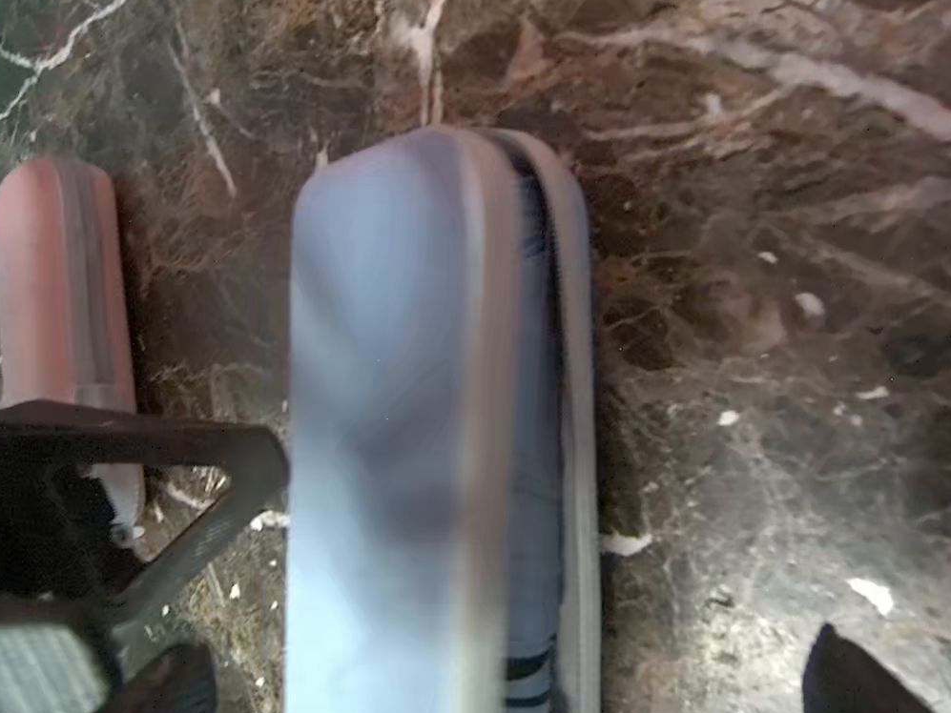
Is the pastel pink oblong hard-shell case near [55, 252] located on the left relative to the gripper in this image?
yep
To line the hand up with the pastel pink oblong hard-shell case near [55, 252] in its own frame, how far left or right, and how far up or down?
left 20.8 cm and down 2.4 cm
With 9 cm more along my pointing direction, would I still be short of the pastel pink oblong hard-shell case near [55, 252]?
yep
